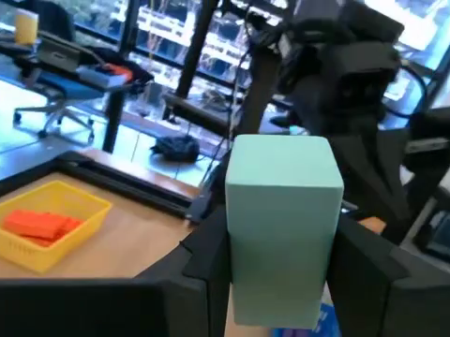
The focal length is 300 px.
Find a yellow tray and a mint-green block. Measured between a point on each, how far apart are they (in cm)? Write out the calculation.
Yellow tray: at (60, 199), depth ~ 53.6 cm
Mint-green block: at (285, 187), depth ~ 7.8 cm
Gap across the image ~ 34.6 cm
Depth gap = 53.6 - 7.8 = 45.8 cm
Total distance = sqrt(gap across the image**2 + depth gap**2) = sqrt(34.6**2 + 45.8**2) = 57.4 cm
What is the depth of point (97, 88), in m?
1.84
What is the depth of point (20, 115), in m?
2.83
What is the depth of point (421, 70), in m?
3.16
